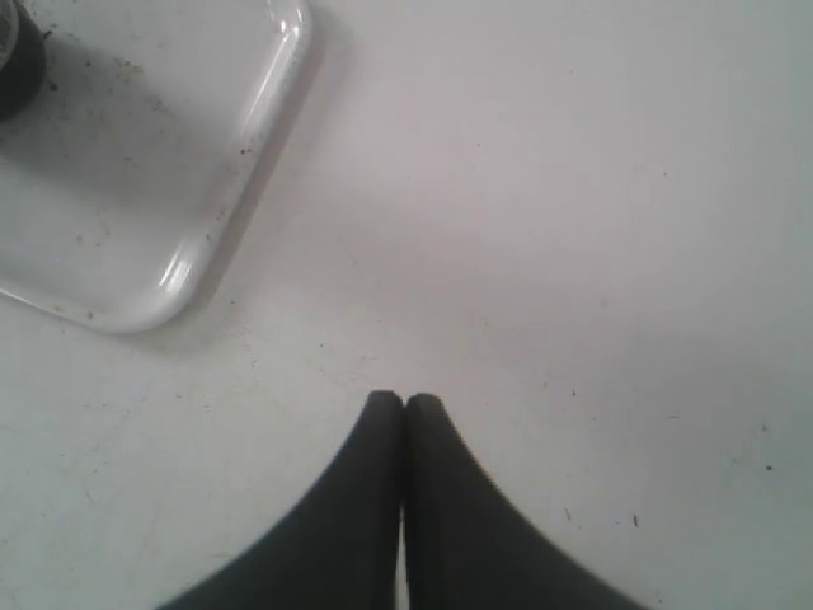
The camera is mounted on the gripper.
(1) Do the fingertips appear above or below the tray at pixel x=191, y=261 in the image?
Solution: Below
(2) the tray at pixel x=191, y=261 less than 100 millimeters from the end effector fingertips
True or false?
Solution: False
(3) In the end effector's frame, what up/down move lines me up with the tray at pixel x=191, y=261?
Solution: 21 millimeters down
